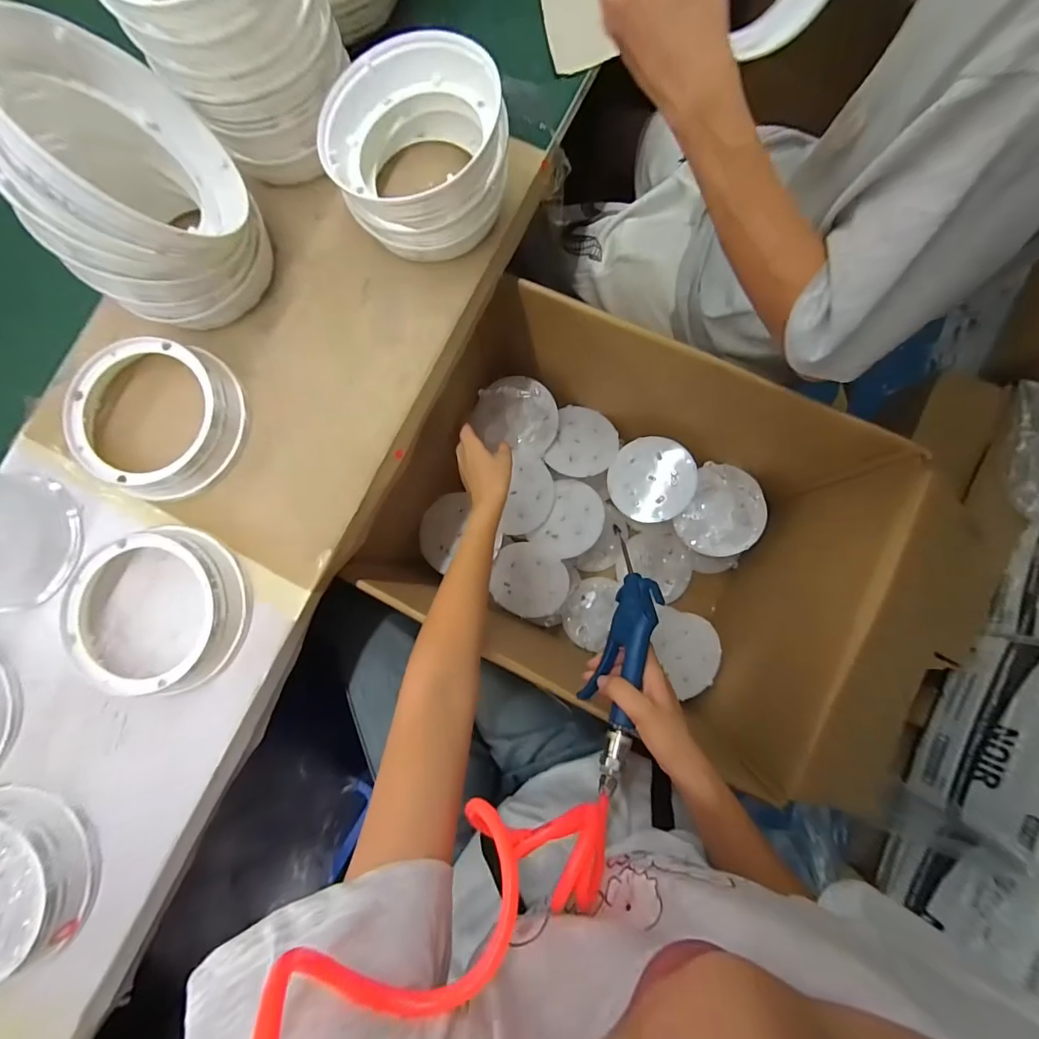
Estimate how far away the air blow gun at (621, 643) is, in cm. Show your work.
Endpoints: (650, 578), (600, 792)
Actual size ~ 21.3 cm
Apparent size = sqrt((650 - 600)**2 + (792 - 578)**2) = 220 px
Focal length ~ 460 px
Distance = focal length * actual size / apparent size = 460 * 21.3 / 220 = 44.5 cm
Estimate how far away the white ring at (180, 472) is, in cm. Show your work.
Endpoints: (62, 419), (247, 419)
Actual size ~ 17.4 cm
Apparent size = 247 - 62 = 185 px
Distance = focal length * actual size / apparent size = 460 * 17.4 / 185 = 43.3 cm
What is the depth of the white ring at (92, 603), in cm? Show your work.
Endpoints: (61, 611), (250, 611)
Actual size ~ 17.0 cm
Apparent size = 250 - 61 = 189 px
Distance = focal length * actual size / apparent size = 460 * 17.0 / 189 = 41.4 cm
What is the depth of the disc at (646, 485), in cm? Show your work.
Endpoints: (606, 479), (697, 479)
Actual size ~ 14.2 cm
Apparent size = 697 - 606 = 91 px
Distance = focal length * actual size / apparent size = 460 * 14.2 / 91 = 71.8 cm
